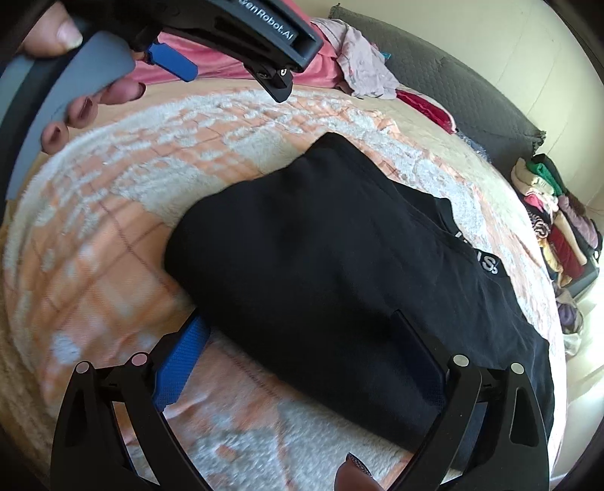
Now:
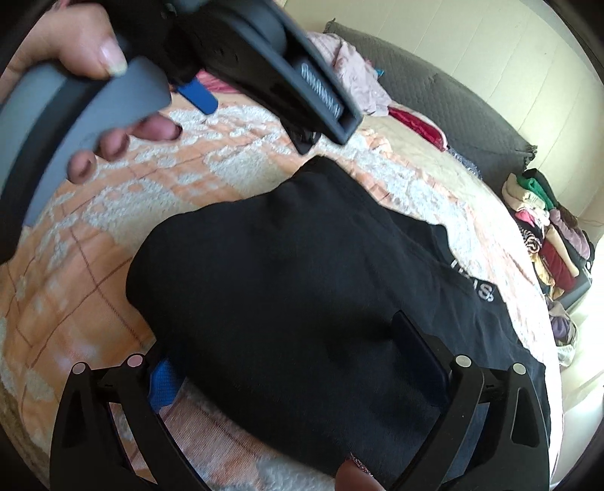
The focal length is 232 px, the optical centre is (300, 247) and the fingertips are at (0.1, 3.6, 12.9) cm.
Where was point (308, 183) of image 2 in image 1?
[320, 158]
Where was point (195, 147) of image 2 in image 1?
[213, 129]
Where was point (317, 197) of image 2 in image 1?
[328, 170]
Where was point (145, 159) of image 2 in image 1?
[167, 140]
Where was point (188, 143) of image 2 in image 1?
[206, 125]
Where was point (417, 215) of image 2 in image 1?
[423, 190]
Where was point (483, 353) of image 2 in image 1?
[486, 317]
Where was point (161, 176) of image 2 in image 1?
[184, 154]
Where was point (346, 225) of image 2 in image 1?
[357, 193]
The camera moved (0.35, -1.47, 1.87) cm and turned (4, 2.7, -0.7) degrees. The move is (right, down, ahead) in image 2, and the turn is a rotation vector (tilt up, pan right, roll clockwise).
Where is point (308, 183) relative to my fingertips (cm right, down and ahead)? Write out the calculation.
Match in image 1: (320, 158)
Lens distortion: small
Corrected for the turn = (320, 158) rotated by (-4, -2.7, 0.7) degrees = (310, 177)
Shift in y = 177 - 183 = -6 px, too small to triangulate
Estimated depth ≈ 17.8 cm
Right of the camera = (x - centre x) * depth / focal length = (308 - 300) * 17.8 / 232 = 0.6 cm
Down from the camera = (y - centre y) * depth / focal length = (183 - 247) * 17.8 / 232 = -4.9 cm
Offset = (right, down, depth) - fingertips = (0.6, -4.9, 17.8) - (0.1, 3.6, 12.9) = (0.5, -8.5, 4.9) cm
Between the fingers? no
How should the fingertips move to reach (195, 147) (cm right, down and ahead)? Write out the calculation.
Match in image 1: (213, 129)
Lens distortion: too large to triangulate
Estimated depth ≈ 21.7 cm
Right of the camera ≈ -11.3 cm
Down from the camera ≈ -10.8 cm
Offset = (right, down, depth) - fingertips = (-11.3, -10.8, 21.7) - (0.1, 3.6, 12.9) = (-11.4, -14.4, 8.8) cm
Between the fingers? no
